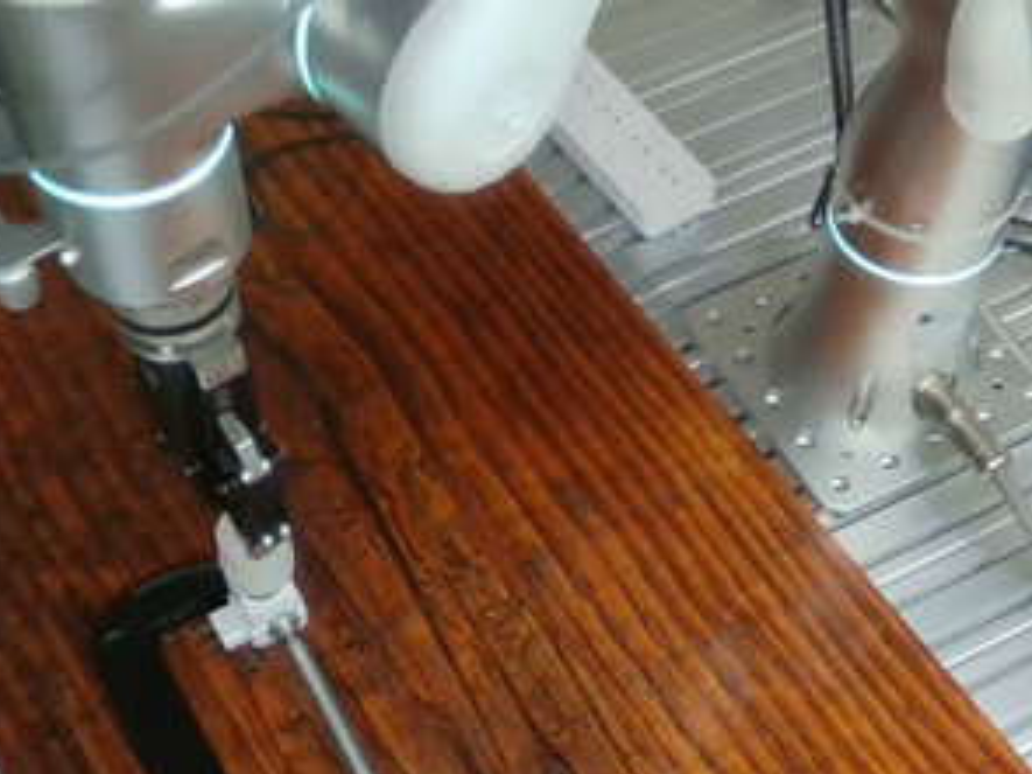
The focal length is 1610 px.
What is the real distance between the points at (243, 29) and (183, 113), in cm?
4.9
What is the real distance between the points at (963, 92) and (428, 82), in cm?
42.8
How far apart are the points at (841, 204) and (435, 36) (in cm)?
51.1
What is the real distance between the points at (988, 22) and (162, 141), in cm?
47.4
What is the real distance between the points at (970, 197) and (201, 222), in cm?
52.2
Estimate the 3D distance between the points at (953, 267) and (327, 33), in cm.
55.1
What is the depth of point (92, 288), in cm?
80.7
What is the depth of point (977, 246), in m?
1.089
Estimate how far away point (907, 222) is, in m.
1.066
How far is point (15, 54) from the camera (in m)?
0.681
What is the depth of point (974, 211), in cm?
105.5
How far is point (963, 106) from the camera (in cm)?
97.2
